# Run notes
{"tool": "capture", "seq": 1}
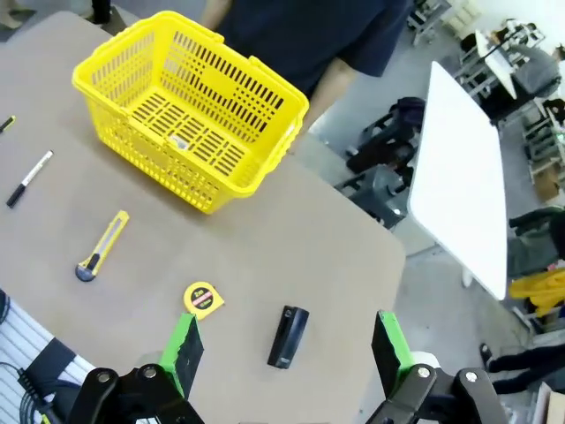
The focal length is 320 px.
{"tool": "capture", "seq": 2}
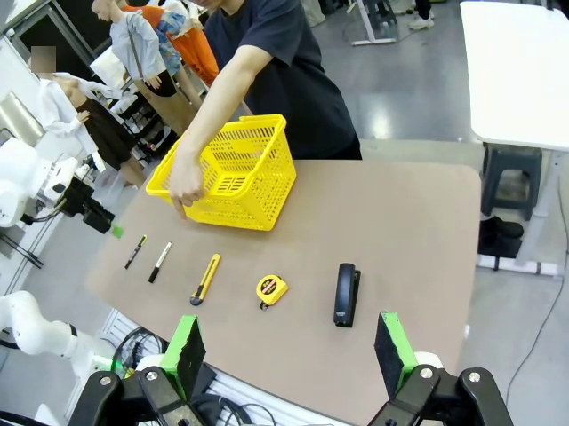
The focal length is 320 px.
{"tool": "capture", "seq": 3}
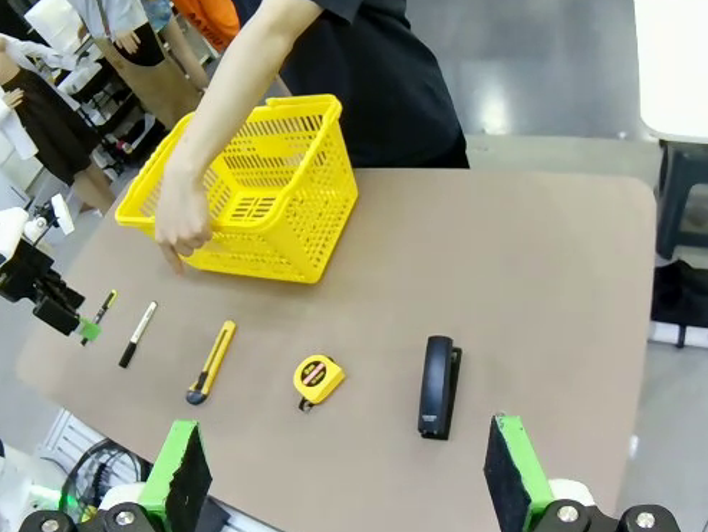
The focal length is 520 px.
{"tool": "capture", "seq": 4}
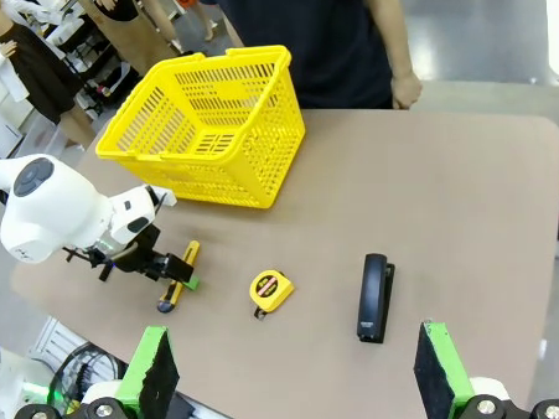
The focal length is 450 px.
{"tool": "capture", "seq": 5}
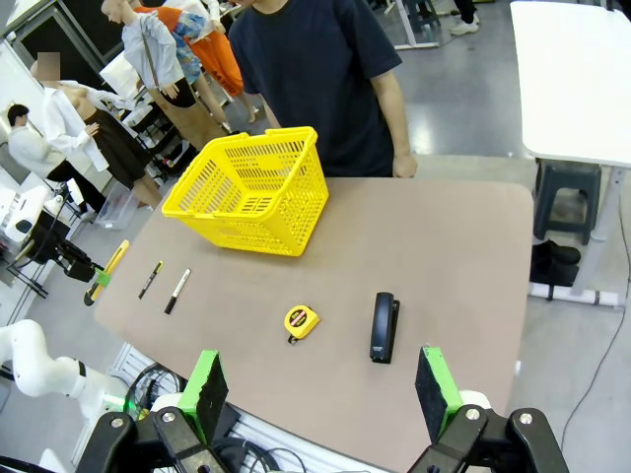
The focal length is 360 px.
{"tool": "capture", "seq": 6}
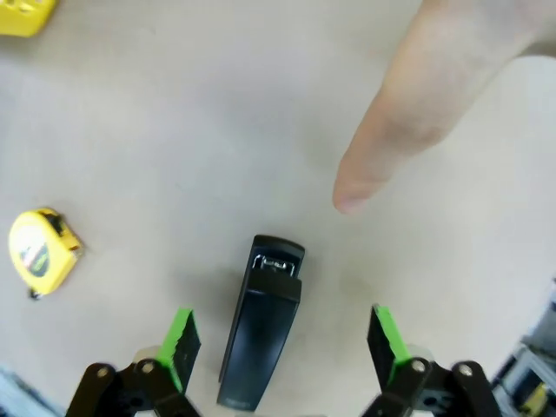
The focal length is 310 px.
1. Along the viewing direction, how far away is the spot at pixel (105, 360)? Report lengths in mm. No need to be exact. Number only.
222
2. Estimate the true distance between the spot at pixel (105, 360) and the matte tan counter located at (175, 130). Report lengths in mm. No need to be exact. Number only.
199
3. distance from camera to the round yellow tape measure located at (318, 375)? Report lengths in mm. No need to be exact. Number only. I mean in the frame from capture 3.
676
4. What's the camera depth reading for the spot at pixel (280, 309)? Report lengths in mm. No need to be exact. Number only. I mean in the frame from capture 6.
145
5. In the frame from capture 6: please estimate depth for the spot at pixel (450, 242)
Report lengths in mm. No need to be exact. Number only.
193
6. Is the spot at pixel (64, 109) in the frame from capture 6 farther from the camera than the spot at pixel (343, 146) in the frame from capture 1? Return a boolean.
False
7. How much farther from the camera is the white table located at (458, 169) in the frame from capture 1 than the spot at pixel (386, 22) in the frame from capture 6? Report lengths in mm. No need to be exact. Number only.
957
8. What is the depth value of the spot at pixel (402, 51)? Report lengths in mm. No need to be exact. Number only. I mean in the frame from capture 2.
2746
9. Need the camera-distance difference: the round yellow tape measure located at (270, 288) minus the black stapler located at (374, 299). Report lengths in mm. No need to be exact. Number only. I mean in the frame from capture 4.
107
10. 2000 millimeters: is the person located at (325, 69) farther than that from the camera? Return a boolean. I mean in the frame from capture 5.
False
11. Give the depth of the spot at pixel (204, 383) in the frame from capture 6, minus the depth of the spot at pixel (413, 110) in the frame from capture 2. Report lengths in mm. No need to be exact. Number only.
-1976
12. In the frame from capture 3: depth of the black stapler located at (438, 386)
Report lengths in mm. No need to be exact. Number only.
577
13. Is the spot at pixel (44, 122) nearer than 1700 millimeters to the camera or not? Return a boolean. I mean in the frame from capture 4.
False
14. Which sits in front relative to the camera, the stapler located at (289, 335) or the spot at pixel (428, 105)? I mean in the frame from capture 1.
stapler located at (289, 335)
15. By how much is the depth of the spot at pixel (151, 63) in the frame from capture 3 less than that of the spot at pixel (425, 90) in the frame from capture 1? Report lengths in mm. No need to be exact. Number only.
1148
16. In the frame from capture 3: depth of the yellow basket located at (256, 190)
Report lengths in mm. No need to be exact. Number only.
989
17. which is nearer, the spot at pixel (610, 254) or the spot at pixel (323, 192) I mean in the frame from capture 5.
spot at pixel (323, 192)
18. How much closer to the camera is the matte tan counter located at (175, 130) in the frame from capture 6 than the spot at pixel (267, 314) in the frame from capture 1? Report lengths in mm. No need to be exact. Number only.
403
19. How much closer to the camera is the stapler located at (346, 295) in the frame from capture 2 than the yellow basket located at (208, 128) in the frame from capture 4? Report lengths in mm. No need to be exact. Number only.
427
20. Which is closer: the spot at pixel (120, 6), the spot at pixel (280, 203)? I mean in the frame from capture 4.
spot at pixel (280, 203)
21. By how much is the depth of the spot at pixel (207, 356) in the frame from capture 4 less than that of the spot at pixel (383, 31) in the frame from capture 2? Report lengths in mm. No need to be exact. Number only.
2446
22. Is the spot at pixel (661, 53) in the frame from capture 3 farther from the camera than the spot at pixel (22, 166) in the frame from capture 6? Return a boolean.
True
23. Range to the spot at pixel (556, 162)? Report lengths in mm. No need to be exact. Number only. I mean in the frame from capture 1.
3665
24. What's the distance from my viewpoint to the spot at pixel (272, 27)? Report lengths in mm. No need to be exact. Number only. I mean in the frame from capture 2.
656
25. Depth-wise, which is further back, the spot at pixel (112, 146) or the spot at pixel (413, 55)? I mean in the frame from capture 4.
spot at pixel (413, 55)
